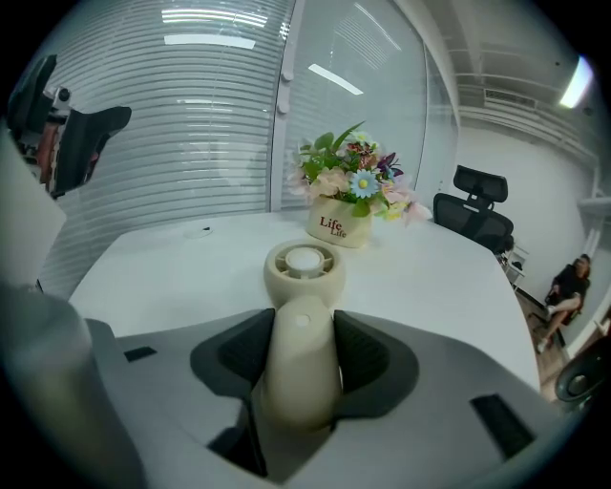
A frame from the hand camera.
the depth at the fan @ (305, 272) (inches)? About 4.1 inches.
Point (184, 147) or point (316, 270), farther from camera? Point (184, 147).
Which sits in front relative to the camera, point (322, 107) or the pot @ (339, 228)? The pot @ (339, 228).
Let me know the depth of point (175, 205). Use inches. About 10.7 inches.
From the camera, how far is point (394, 140) (inches)? About 23.1 inches.
Determine the additional camera distance of point (291, 141) over point (315, 174). Use inches. About 4.6 inches.
What's the as-the-crow-flies distance from the pot @ (339, 228) to the fan @ (305, 272) (inches)? About 6.1 inches.
